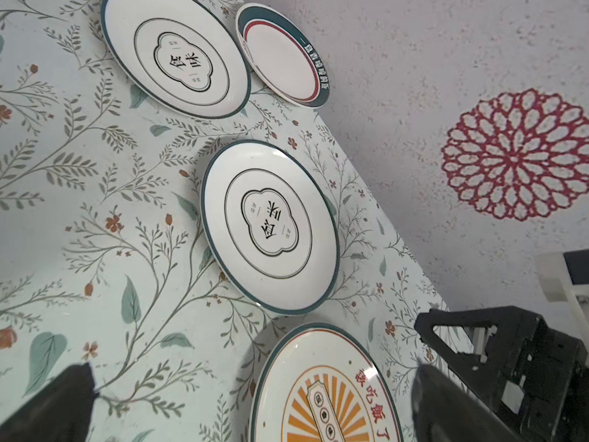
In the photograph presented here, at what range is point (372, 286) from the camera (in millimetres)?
457

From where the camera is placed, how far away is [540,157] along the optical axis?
486 mm

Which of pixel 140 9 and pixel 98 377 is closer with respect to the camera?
pixel 98 377

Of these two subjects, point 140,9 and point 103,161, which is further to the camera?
point 140,9

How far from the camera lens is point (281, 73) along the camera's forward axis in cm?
49.2

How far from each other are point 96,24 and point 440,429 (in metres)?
0.396

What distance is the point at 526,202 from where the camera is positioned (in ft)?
1.696

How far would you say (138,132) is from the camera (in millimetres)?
298

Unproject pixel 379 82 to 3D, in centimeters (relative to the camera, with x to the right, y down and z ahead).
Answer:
(13.0, -20.6, 53.6)

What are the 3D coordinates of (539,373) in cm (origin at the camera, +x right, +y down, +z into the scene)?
(16.3, 9.4, 26.1)

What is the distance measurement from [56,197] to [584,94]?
0.573m

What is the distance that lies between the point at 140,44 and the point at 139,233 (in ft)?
0.658

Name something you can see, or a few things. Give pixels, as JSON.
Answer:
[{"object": "ring plate", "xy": [269, 226]}]

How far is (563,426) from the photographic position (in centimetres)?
25.9

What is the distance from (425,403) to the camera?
97mm

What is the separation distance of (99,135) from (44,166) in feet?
0.175

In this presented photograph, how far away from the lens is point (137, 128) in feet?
0.983

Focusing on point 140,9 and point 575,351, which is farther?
point 140,9
